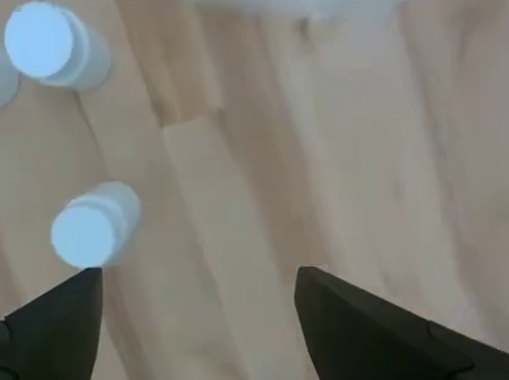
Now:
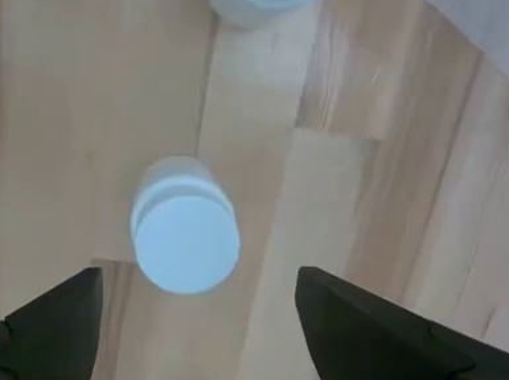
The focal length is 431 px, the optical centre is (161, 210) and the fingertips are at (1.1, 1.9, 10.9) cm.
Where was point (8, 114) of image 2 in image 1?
out of view
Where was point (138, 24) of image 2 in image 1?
[34, 120]
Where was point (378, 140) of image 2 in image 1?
[221, 108]
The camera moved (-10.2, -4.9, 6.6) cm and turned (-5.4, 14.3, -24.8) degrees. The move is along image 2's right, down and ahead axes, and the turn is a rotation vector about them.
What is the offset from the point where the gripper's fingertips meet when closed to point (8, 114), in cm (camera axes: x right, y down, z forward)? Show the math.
In image 1: out of view, so can't triangulate
Depth by eye ≈ 20.0 cm
Right of the camera = (x - centre x) · depth / focal length = (8 - 161) · 20.0 / 431 = -7.1 cm
Down from the camera = (y - centre y) · depth / focal length = (114 - 210) · 20.0 / 431 = -4.5 cm
From the fingertips = (right, down, depth) - fingertips = (-7.1, -4.5, 20.0) - (1.1, 1.9, 10.9) = (-8.2, -6.4, 9.1) cm
Between the fingers? no
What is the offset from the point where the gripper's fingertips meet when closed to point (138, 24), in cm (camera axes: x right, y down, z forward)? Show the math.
In image 1: (34, 120)
Lens distortion: small
Without the rotation = (34, 120) rotated by (5.4, -14.3, 24.8) degrees = (-29, -10)
Disparity in x = -29 - 138 = -167 px
Pixels from centre = -29 - 161 = -190 px
Depth = (focal length · move right - pixels from centre · move ahead) / disparity = (431 · (-10.2) - (-190) · 6.6) / (-167) = (-4396.2 - (-1254)) / (-167) = -3142.2 / (-167) = 18.8 cm
Right of the camera = (x - centre x) · depth / focal length = (138 - 161) · 18.8 / 431 = -1.0 cm
Down from the camera = (y - centre y) · depth / focal length = (24 - 210) · 18.8 / 431 = -8.1 cm
From the fingertips = (right, down, depth) - fingertips = (-1.0, -8.1, 18.8) - (1.1, 1.9, 10.9) = (-2.1, -10.0, 7.9) cm
Between the fingers? no
